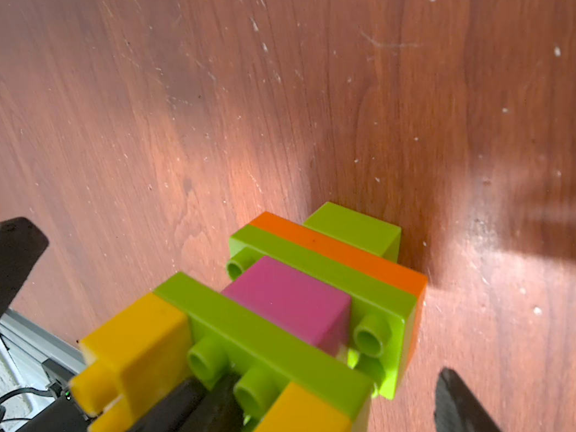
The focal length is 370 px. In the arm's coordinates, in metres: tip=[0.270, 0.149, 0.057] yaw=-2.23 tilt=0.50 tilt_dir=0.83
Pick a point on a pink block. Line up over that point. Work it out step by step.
Pink block: pixel (303, 305)
Spot straight below the gripper: (366, 357)
Offset right in the image ≈ -0.015 m
Offset up in the image ≈ 0.019 m
Image right, in the arm's axes = (cos(yaw), sin(yaw)) = (cos(-2.23), sin(-2.23)) = (-0.612, -0.790)
Image up, in the arm's axes = (-sin(yaw), cos(yaw)) = (0.790, -0.612)
Move = offset right × image right + offset up × image up = -0.015 × (-0.612, -0.790) + 0.019 × (0.790, -0.612) = (0.024, 0.000) m
Target = tip + move = (0.270, 0.149) + (0.024, 0.000) = (0.294, 0.149) m
Distance to move = √(0.024² + 0.000²) = 0.024 m
Already lined up (within 0.02 m)? 0.024 ≥ 0.02, so no
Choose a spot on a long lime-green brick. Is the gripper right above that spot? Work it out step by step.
Long lime-green brick: pixel (256, 344)
Spot straight below the gripper: (366, 357)
Offset right in the image ≈ -0.015 m
Offset up in the image ≈ 0.021 m
Image right, in the arm's axes = (cos(yaw), sin(yaw)) = (cos(-2.23), sin(-2.23)) = (-0.612, -0.790)
Image up, in the arm's axes = (-sin(yaw), cos(yaw)) = (0.790, -0.612)
Move = offset right × image right + offset up × image up = -0.015 × (-0.612, -0.790) + 0.021 × (0.790, -0.612) = (0.026, -0.001) m
Target = tip + move = (0.270, 0.149) + (0.026, -0.001) = (0.296, 0.148) m
Distance to move = √(0.026² + (-0.001)²) = 0.026 m
Lined up (within 0.02 m)? 0.026 ≥ 0.02, so no
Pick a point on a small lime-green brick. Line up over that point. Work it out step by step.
Small lime-green brick: pixel (340, 223)
Spot straight below the gripper: (366, 357)
Offset right in the image ≈ -0.025 m
Offset up in the image ≈ 0.020 m
Image right, in the arm's axes = (cos(yaw), sin(yaw)) = (cos(-2.23), sin(-2.23)) = (-0.612, -0.790)
Image up, in the arm's axes = (-sin(yaw), cos(yaw)) = (0.790, -0.612)
Move = offset right × image right + offset up × image up = -0.025 × (-0.612, -0.790) + 0.020 × (0.790, -0.612) = (0.031, 0.008) m
Target = tip + move = (0.270, 0.149) + (0.031, 0.008) = (0.301, 0.157) m
Distance to move = √(0.031² + 0.008²) = 0.032 m
Already lined up (within 0.02 m)? 0.032 ≥ 0.02, so no
